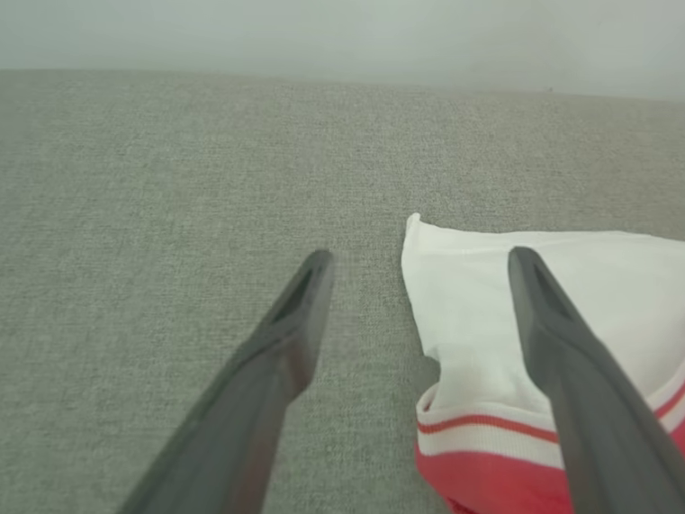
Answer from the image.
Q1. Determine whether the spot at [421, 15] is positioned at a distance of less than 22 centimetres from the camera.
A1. no

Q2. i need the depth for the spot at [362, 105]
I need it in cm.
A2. 27 centimetres

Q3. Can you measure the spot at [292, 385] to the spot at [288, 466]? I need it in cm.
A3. 8 centimetres

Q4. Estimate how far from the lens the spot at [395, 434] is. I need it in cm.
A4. 15 centimetres

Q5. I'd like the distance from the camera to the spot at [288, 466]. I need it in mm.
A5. 147 millimetres

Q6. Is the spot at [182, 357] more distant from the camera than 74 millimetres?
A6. yes

